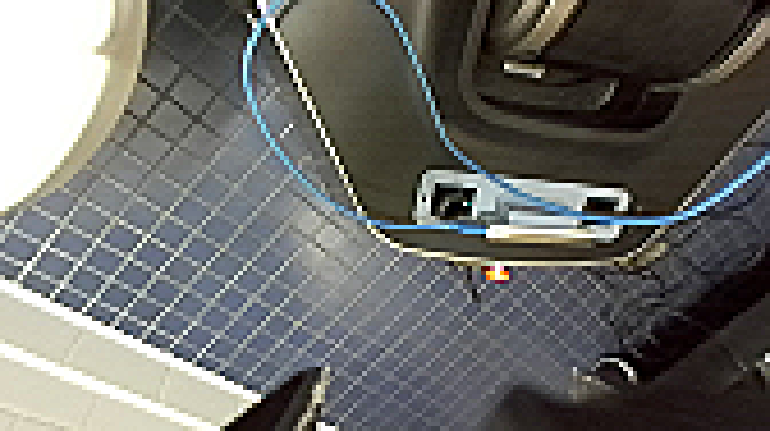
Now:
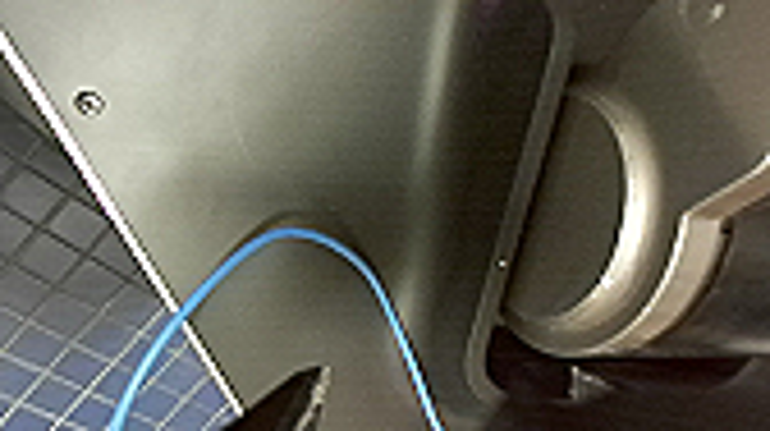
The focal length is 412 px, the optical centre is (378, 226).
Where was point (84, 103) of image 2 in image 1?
out of view
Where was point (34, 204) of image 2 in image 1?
hidden
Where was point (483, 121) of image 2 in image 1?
out of view
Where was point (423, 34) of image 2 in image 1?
out of view
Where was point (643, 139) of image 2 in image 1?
out of view
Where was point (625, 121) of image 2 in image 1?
out of view
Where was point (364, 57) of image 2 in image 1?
out of view
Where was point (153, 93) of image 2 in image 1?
out of view
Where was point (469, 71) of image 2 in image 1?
out of view
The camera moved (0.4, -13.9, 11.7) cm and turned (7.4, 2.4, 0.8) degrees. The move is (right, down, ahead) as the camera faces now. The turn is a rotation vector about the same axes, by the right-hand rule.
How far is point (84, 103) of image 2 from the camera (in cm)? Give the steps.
In image 1: out of view, so can't triangulate
Estimated depth: about 16.0 cm
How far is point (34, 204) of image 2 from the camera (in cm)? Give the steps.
In image 1: hidden, so can't triangulate
Estimated depth: about 43.7 cm
